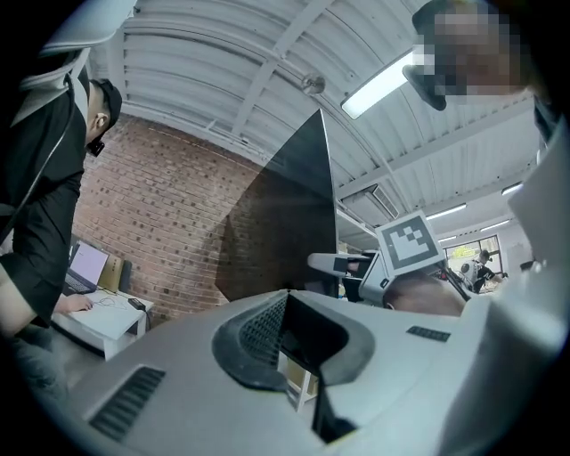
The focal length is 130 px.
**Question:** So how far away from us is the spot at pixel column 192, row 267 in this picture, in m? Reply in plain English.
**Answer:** Measured from the camera, the spot at pixel column 192, row 267 is 1.03 m away.

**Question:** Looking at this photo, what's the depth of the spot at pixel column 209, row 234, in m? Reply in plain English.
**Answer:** Looking through the camera, the spot at pixel column 209, row 234 is about 1.18 m away.

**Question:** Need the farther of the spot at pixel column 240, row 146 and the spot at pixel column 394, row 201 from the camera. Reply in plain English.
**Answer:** Looking at the spot at pixel column 240, row 146 and the spot at pixel column 394, row 201, the one further back is the spot at pixel column 394, row 201.

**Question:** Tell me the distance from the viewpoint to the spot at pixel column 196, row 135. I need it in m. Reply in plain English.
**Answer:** The spot at pixel column 196, row 135 appears at a camera distance of 1.28 m.

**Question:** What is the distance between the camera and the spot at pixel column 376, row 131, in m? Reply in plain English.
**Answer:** The camera's distance to the spot at pixel column 376, row 131 comes out to 1.27 m.

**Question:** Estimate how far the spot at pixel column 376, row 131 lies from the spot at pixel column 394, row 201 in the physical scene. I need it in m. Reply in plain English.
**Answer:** The distance from the spot at pixel column 394, row 201 to the spot at pixel column 376, row 131 is 1.78 m.

